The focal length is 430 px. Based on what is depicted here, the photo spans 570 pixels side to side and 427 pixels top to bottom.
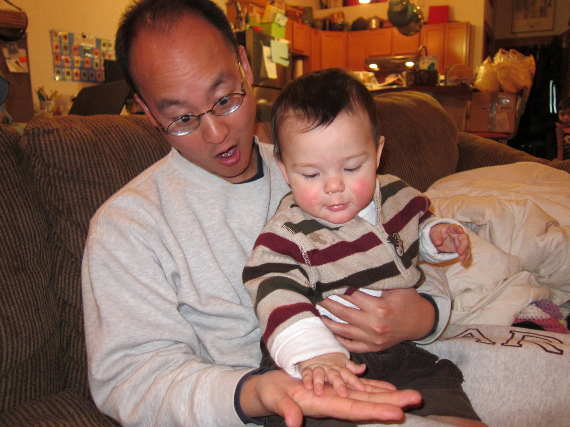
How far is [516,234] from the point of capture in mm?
1374

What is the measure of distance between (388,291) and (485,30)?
8496mm

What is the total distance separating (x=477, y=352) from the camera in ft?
3.30

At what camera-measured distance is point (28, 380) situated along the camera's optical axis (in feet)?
3.22

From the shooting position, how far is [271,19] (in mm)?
6004

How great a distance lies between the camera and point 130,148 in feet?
4.05

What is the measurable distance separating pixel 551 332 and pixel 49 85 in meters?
4.32

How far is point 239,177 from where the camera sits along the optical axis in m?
1.18

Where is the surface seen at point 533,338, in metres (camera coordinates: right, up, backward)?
(0.59, -0.30, -1.01)

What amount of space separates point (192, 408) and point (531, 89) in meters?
8.72

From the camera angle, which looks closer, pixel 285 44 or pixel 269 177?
pixel 269 177

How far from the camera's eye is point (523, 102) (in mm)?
5320

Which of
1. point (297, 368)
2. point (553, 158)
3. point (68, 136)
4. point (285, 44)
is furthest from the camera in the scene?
point (553, 158)

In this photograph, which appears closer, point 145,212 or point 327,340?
point 327,340

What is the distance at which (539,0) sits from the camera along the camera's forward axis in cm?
844

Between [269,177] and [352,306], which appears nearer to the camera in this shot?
[352,306]

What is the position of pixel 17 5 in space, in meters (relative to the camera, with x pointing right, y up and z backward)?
(-2.29, 1.79, -3.67)

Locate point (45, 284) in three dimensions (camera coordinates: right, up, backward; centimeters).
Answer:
(-59, -17, -105)

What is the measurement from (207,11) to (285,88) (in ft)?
0.88

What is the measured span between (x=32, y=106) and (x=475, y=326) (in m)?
4.01

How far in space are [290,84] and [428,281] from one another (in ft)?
2.09

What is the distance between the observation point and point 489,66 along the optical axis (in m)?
5.08

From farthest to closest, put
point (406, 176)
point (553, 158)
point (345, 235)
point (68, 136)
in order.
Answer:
1. point (553, 158)
2. point (406, 176)
3. point (68, 136)
4. point (345, 235)
